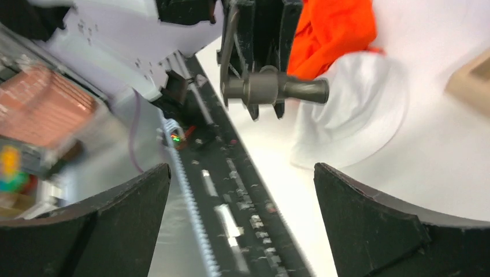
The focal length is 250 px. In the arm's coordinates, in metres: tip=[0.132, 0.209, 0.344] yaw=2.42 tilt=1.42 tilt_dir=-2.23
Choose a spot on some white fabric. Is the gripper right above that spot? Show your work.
White fabric: pixel (344, 129)
Spot straight below the gripper: (318, 240)
Error right in the image ≈ 0.078 m
Error up in the image ≈ 0.187 m
Image right, in the arm's axes = (cos(yaw), sin(yaw)) = (cos(2.42), sin(2.42)) = (-0.751, 0.661)
Image up, in the arm's axes = (-sin(yaw), cos(yaw)) = (-0.661, -0.751)
Move = error right × image right + error up × image up = 0.078 × (-0.751, 0.661) + 0.187 × (-0.661, -0.751) = (-0.182, -0.089) m
Goal = tip + move = (0.132, 0.209) + (-0.182, -0.089) = (-0.050, 0.120) m
Distance to move = √((-0.182)² + (-0.089)²) = 0.203 m
Lined up (within 0.02 m)? 0.203 ≥ 0.02, so no
